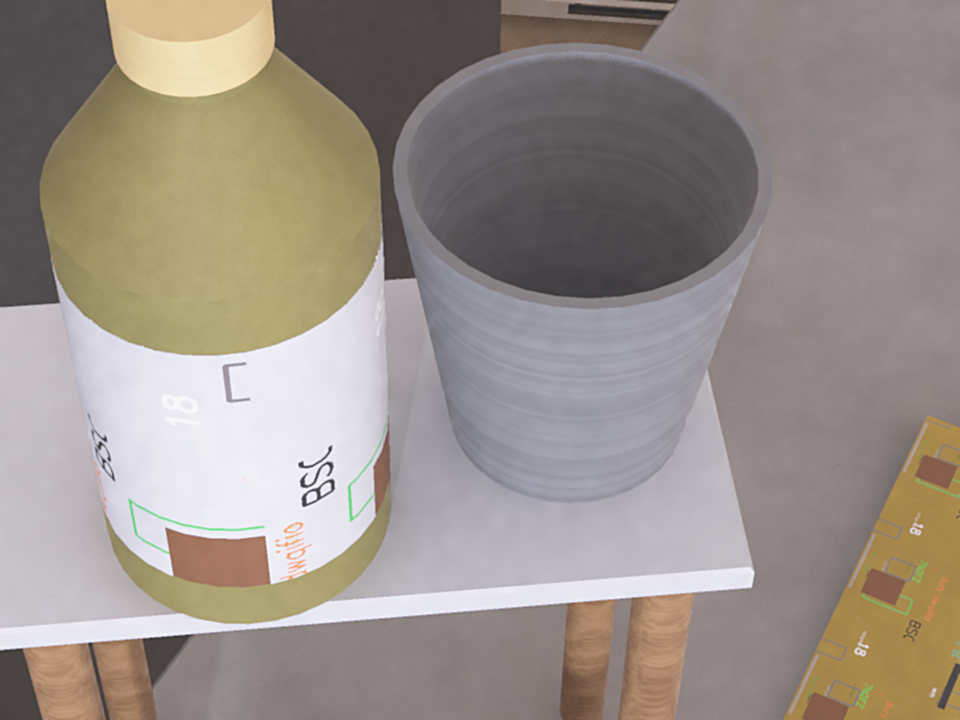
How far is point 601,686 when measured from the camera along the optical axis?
0.69m

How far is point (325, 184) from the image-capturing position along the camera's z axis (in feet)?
1.35

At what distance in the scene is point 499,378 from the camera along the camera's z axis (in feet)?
1.55

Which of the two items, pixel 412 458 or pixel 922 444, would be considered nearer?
pixel 412 458

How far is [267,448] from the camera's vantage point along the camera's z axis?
440 millimetres

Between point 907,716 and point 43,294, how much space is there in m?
0.44

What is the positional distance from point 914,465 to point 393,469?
1.021 feet

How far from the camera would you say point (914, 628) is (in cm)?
72.5

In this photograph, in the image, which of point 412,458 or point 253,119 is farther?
point 412,458

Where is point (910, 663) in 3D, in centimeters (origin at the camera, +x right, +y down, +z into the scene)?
(14.5, 10.2, 71.6)

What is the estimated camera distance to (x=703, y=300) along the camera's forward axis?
1.483ft

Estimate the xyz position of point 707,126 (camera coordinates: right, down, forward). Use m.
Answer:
(0.052, -0.053, 0.487)

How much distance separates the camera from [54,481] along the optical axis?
0.51m

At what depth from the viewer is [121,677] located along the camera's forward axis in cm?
65.6

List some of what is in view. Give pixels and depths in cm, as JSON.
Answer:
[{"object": "bottle", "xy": [224, 313], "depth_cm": 40.7}]

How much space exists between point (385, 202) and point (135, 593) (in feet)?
2.57

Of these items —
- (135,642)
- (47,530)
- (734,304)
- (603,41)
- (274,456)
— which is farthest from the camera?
(603,41)

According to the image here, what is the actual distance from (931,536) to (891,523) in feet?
0.05
